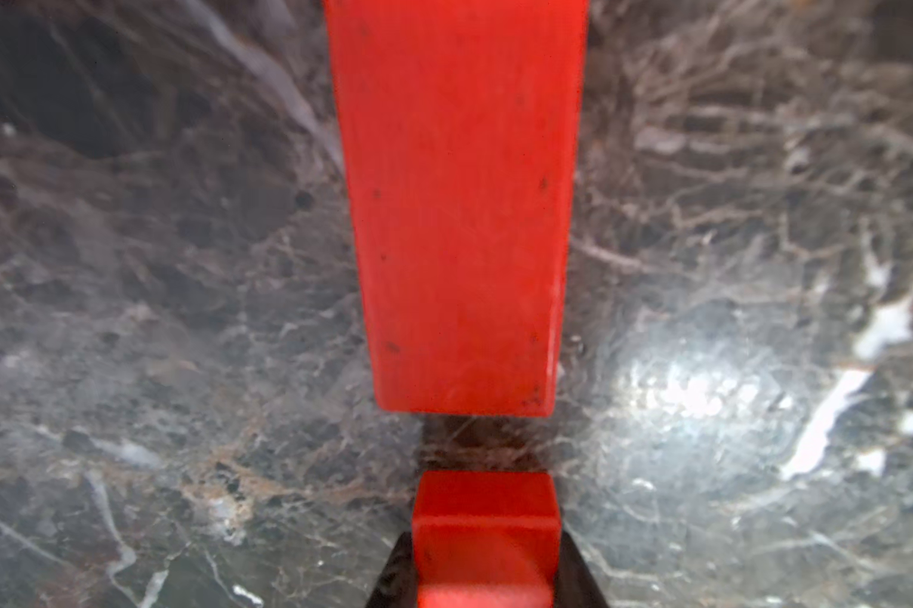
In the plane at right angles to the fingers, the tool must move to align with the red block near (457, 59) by 3 millimetres left and 93 millimetres up.
